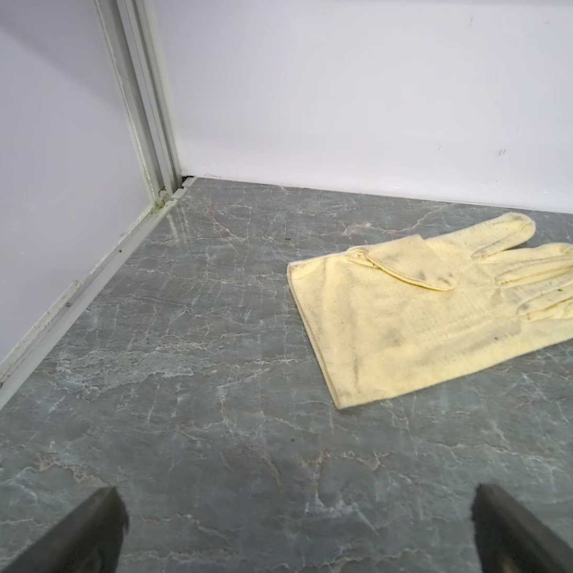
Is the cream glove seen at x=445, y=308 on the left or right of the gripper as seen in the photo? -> With the gripper as reference, the cream glove seen at x=445, y=308 sits to the right.
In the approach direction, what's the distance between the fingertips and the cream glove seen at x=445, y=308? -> The along-axis distance from the fingertips to the cream glove seen at x=445, y=308 works out to 0.178 metres.
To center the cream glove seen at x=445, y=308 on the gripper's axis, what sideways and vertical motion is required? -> The sideways and vertical offset from the gripper's axis to the cream glove seen at x=445, y=308 is 0.121 metres to the right and 0.034 metres down.
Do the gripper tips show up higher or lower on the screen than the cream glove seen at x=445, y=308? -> In the image, the gripper tips appear lower than the cream glove seen at x=445, y=308.
